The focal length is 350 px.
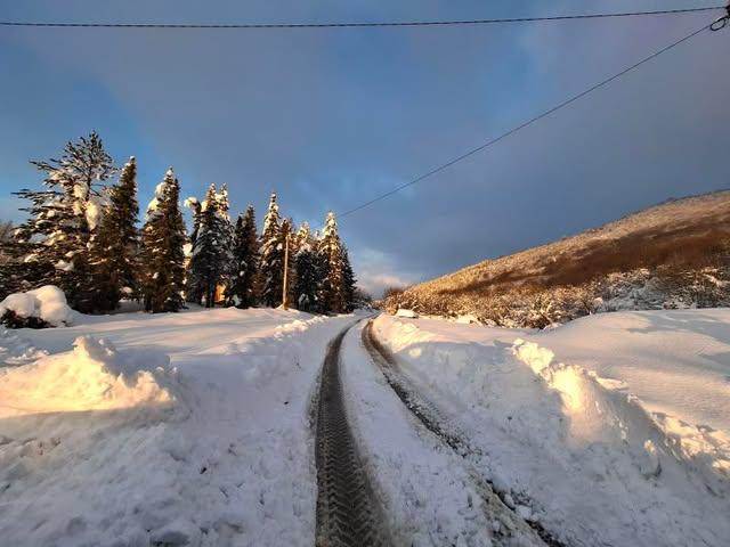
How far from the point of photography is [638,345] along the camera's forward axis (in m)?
9.50

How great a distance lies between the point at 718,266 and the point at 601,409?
27577mm

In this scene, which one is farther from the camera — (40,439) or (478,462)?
(478,462)

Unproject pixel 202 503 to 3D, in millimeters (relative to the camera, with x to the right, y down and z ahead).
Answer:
(-1754, 2481, 3803)

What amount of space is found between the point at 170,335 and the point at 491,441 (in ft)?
51.1

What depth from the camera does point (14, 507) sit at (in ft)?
10.4

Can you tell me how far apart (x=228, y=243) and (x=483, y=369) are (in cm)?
3880

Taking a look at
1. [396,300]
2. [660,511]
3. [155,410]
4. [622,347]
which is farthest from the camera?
[396,300]

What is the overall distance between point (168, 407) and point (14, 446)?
162 centimetres

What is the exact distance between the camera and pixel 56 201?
27031mm

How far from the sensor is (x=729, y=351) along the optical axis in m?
8.09

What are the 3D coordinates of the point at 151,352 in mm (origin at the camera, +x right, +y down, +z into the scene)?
(-3846, 1426, 6336)

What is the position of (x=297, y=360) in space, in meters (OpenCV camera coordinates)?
(-2.35, 3.02, 12.21)

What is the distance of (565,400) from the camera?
6324 millimetres

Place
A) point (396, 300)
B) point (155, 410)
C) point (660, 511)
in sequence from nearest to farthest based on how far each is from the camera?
1. point (660, 511)
2. point (155, 410)
3. point (396, 300)

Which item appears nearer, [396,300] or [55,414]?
[55,414]

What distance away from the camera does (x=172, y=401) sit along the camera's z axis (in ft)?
17.4

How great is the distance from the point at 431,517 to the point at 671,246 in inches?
1486

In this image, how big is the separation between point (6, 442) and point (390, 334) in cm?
1850

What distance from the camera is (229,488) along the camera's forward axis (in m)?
4.23

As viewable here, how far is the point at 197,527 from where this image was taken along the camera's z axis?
11.3 ft

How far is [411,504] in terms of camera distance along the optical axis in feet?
13.5

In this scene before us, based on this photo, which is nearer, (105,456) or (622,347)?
(105,456)
